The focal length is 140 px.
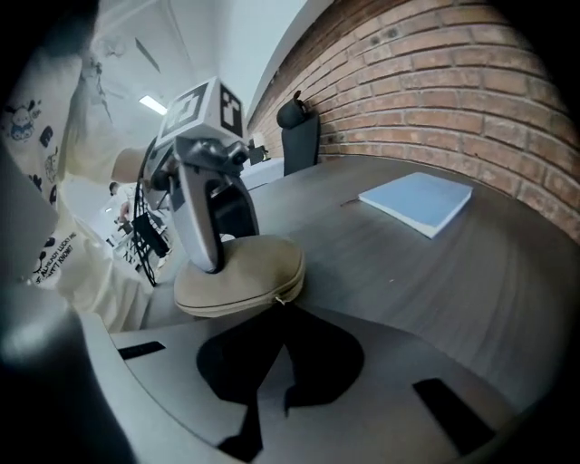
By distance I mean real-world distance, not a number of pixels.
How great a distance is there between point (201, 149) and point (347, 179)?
0.342 meters

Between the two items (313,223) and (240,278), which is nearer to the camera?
(240,278)

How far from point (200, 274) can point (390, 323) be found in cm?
16.5

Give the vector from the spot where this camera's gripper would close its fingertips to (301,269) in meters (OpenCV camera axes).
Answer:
(0.019, -0.023, 0.013)

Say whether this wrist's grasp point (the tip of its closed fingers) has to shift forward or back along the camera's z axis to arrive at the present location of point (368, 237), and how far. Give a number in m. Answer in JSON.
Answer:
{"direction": "forward", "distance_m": 0.054}

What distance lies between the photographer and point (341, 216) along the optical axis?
0.215 metres

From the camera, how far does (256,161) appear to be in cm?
180.4

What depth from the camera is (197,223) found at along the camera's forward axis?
0.089m

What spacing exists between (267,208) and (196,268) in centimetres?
24.1

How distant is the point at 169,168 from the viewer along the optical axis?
95 millimetres

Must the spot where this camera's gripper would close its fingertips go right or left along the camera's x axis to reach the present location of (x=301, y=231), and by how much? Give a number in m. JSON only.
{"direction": "right", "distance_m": 0.028}

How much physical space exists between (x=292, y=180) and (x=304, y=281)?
0.406 metres

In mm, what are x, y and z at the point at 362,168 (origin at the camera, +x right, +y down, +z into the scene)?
(241, -219, 382)

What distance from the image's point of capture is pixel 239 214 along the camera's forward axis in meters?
0.171

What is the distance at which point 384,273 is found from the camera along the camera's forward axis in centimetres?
11.8

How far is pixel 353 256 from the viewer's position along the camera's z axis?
5.79 inches

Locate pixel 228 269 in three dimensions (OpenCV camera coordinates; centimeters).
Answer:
(-5.0, 2.8, 10.7)

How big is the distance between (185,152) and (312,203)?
0.781 ft

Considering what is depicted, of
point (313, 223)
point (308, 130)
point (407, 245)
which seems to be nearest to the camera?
point (407, 245)

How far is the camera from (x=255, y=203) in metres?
0.390

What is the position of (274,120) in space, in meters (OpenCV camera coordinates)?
(-0.139, -1.129, 1.105)

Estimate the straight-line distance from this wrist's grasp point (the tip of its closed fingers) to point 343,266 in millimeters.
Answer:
78

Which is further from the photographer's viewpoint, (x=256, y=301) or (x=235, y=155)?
(x=235, y=155)

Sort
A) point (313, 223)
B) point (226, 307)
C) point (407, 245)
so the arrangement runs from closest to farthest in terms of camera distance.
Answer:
point (226, 307) < point (407, 245) < point (313, 223)

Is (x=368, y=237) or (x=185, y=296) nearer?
(x=185, y=296)

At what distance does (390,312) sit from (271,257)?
11.3 cm

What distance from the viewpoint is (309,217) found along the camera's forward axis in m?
0.239
